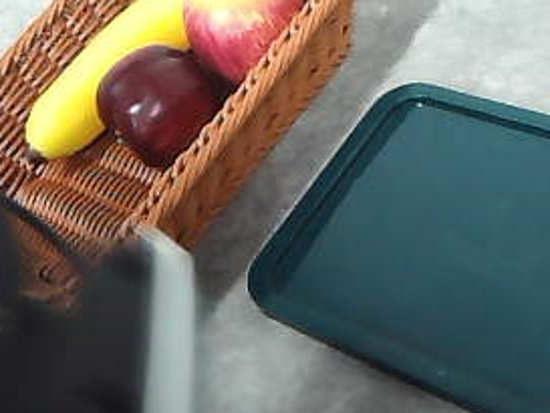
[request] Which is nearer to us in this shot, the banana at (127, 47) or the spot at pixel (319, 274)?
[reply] the spot at pixel (319, 274)
